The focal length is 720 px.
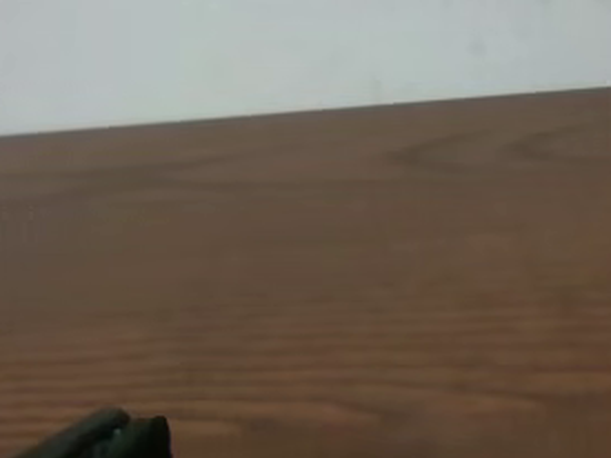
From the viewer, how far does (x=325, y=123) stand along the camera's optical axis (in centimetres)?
59.5

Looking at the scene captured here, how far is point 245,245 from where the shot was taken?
461 millimetres

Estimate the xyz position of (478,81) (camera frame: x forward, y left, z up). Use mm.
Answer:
(577, -142, 122)

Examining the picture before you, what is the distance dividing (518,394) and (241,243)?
0.688 feet

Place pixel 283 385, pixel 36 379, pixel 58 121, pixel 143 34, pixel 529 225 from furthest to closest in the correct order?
pixel 58 121 → pixel 143 34 → pixel 529 225 → pixel 36 379 → pixel 283 385

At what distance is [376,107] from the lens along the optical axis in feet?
1.984

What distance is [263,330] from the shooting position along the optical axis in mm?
391

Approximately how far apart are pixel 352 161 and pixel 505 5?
17.3 cm

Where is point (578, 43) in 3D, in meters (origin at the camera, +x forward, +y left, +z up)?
(0.545, -0.218, 0.150)

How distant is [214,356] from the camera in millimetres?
380

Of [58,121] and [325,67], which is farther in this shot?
[58,121]

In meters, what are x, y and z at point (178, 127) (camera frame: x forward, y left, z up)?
(0.633, 0.100, 0.085)

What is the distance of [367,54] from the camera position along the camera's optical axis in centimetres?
58.0

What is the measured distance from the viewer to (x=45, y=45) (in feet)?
2.037

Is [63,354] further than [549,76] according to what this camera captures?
No

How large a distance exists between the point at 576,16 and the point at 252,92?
27.1 cm

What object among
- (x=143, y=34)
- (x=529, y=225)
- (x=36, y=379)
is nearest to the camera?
(x=36, y=379)

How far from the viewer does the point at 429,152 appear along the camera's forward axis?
523 millimetres

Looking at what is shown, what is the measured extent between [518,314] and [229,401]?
14.5cm

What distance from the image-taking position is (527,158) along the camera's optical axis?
1.600 ft

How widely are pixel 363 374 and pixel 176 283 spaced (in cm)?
14.3

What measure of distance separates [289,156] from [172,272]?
145 mm
